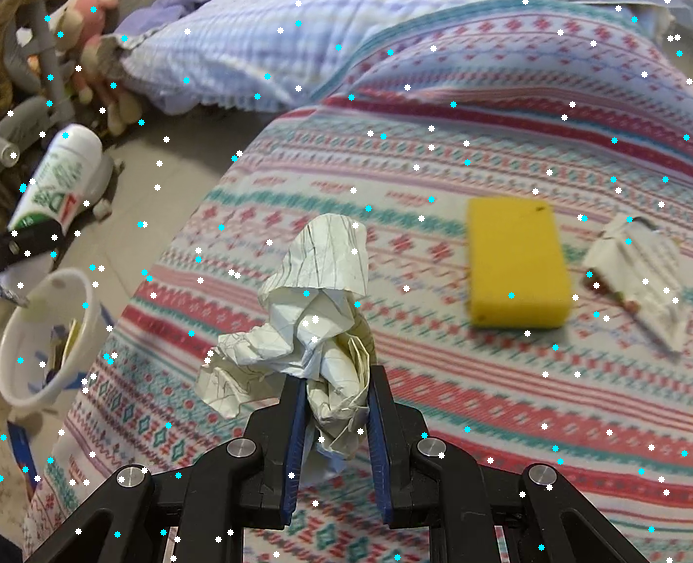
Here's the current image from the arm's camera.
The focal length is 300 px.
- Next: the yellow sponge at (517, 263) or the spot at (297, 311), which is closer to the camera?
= spot at (297, 311)
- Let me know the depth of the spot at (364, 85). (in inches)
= 14.2
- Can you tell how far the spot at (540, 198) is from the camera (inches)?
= 9.6
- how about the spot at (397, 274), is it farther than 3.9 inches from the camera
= Yes.
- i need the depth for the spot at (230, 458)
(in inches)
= 2.7
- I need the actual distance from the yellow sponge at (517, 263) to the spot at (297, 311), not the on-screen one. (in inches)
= 5.4
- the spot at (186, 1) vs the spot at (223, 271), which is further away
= spot at (186, 1)
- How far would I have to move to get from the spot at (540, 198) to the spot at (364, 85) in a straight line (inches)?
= 9.5
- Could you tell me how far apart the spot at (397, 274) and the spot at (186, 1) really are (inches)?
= 56.8
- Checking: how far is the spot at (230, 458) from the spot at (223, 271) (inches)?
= 8.2
